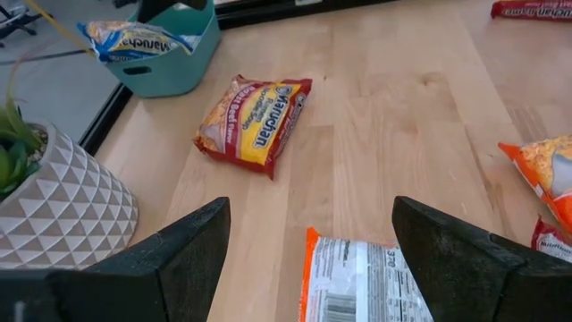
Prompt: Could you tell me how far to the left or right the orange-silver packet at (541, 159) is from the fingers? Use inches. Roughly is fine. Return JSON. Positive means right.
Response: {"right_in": 8}

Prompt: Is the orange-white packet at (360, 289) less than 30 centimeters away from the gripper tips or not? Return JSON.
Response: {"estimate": true}

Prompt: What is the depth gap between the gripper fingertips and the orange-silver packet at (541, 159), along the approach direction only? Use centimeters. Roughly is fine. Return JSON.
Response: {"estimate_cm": 13}

